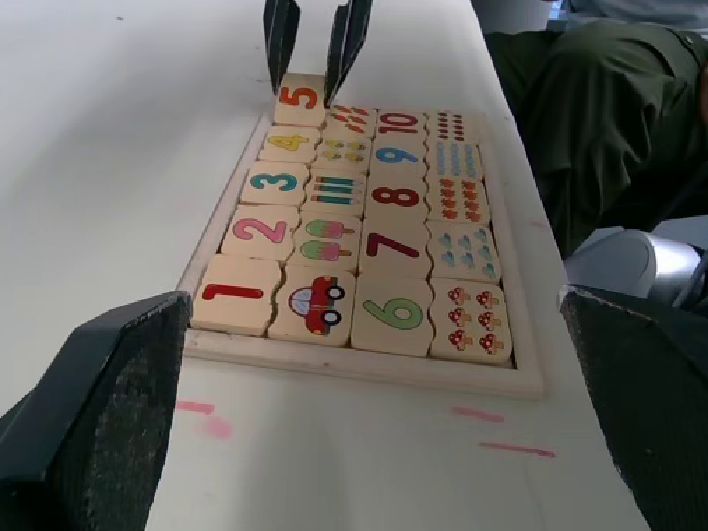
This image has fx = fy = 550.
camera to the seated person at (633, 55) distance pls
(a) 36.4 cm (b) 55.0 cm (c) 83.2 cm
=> (c) 83.2 cm
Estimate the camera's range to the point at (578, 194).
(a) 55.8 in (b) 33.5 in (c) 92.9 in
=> (b) 33.5 in
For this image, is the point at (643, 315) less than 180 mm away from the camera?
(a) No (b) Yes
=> (b) Yes
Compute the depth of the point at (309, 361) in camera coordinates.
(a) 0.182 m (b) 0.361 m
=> (a) 0.182 m
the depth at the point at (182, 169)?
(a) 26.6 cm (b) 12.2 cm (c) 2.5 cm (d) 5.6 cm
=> (a) 26.6 cm
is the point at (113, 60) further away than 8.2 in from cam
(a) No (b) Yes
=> (b) Yes
